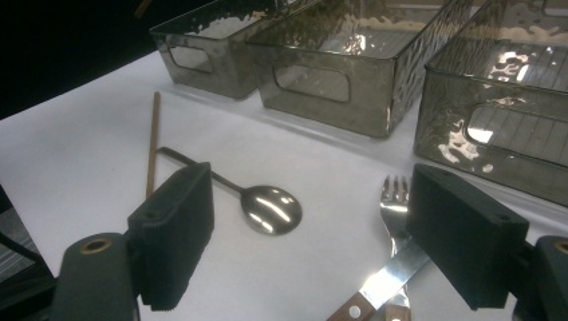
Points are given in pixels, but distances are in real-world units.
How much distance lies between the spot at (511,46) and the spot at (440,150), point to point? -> It's about 24.7cm.
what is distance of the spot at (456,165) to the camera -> 21.5cm, roughly.
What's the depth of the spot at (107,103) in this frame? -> The camera is 41.6cm from the spot at (107,103).
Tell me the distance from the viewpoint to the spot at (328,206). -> It's roughly 21.8cm from the lens.
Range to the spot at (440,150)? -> Depth: 21.7cm.
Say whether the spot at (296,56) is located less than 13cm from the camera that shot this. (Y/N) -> N.
